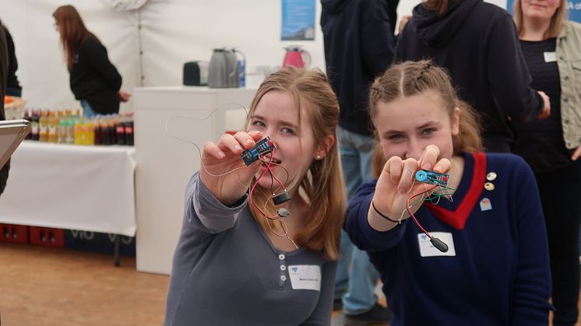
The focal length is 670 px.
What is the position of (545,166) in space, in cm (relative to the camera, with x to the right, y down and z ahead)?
(102, 2, 268)

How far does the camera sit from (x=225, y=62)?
4.08m

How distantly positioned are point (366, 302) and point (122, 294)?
1427 mm

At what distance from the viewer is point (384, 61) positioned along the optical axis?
10.2ft

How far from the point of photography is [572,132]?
2.70 meters

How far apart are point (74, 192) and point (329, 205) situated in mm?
3002

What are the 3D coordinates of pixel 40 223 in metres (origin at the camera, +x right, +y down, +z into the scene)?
(-1.63, 0.40, 4.39)

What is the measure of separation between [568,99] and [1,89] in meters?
2.11

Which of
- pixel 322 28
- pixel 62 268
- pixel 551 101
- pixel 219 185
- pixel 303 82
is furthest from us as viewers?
pixel 62 268

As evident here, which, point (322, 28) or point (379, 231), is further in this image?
point (322, 28)

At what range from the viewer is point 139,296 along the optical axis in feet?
12.2

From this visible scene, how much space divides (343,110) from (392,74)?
1552 millimetres

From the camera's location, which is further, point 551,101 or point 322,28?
point 322,28

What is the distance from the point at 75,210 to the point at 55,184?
218 mm

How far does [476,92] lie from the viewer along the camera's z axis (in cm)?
242

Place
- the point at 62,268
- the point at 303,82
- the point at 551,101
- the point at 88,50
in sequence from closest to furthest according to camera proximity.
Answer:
the point at 303,82 < the point at 551,101 < the point at 62,268 < the point at 88,50

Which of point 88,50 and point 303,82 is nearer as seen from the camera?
point 303,82

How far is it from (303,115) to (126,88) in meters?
4.79

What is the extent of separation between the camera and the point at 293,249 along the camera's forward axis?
1.59 metres

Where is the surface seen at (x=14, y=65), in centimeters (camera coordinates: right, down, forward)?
(-198, -70, 481)

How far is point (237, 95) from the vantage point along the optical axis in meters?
4.04

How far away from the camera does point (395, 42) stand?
320 cm

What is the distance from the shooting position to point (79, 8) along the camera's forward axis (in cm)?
600
